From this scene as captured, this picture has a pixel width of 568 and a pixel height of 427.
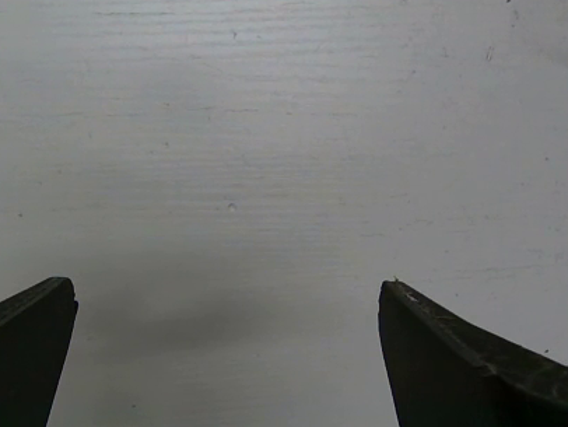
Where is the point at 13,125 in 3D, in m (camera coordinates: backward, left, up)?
(-0.237, 0.121, 0.039)

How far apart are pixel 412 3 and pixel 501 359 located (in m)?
0.209

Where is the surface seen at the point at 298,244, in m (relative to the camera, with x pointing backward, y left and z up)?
(-0.275, -0.007, -0.015)

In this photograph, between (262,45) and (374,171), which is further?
(374,171)

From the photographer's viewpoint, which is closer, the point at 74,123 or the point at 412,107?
the point at 74,123

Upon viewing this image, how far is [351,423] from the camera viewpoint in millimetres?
304

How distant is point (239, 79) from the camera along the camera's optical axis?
0.252m

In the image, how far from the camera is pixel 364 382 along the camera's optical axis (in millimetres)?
300

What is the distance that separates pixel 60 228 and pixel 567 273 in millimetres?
266

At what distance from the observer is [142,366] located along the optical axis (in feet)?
0.897

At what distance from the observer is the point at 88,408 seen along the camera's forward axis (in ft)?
0.895

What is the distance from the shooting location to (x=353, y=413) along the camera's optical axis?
0.993ft

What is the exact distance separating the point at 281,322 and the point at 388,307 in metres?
0.148

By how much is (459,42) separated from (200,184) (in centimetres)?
14.0

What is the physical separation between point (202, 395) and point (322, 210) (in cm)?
11.5

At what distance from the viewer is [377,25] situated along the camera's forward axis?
0.259 m

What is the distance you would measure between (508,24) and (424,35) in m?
0.042

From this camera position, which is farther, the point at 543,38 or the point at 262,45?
the point at 543,38

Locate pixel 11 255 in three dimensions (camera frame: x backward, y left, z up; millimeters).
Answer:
(-249, 128, -20)

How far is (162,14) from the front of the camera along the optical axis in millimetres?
240

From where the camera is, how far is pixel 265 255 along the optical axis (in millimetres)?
273
